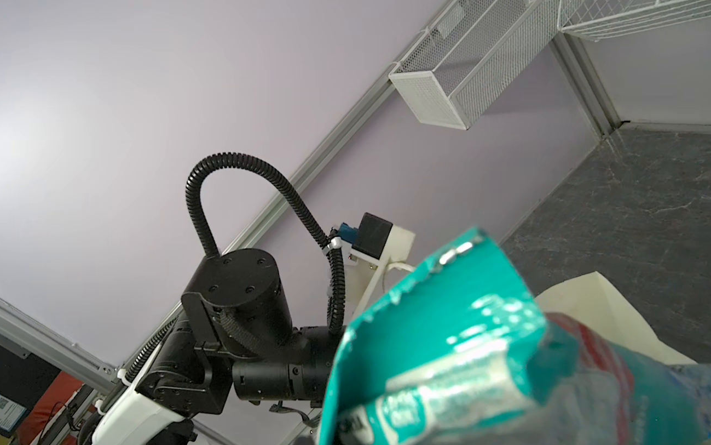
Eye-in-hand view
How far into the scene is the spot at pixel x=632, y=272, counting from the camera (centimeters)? 57.5
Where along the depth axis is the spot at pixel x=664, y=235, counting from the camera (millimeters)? 581
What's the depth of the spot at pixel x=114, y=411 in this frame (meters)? 0.357
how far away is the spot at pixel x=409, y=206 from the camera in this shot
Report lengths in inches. 29.5
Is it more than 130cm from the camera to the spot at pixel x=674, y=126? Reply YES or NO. NO
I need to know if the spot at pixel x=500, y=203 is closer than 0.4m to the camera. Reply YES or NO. NO
